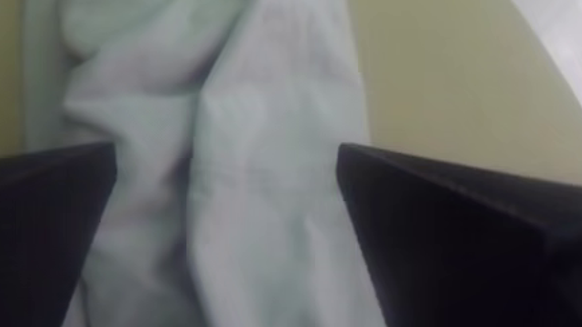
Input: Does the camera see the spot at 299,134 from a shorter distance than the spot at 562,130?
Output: Yes
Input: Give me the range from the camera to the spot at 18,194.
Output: 6.7 cm
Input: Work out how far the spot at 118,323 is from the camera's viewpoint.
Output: 15.8 cm
